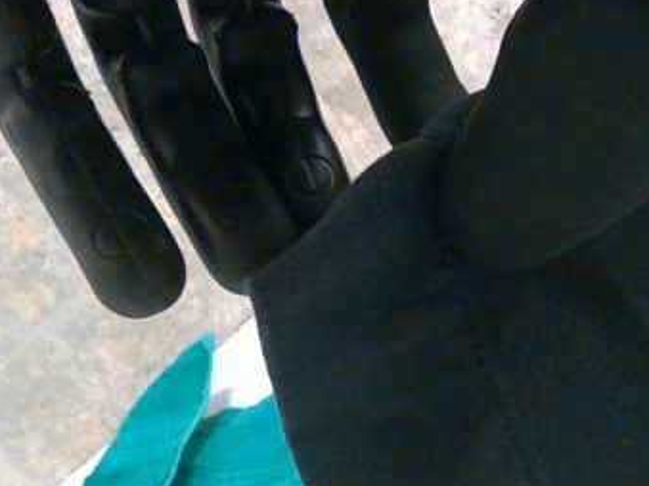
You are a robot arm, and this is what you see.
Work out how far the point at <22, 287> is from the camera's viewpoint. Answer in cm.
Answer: 64.4 cm or so.
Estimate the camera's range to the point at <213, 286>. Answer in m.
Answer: 0.701 m, roughly.
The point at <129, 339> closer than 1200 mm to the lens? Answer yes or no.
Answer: Yes
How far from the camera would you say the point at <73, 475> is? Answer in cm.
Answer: Around 67.2 cm.
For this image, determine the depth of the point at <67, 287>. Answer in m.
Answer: I'd say 0.657 m.
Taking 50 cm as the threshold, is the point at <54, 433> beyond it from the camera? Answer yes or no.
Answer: Yes
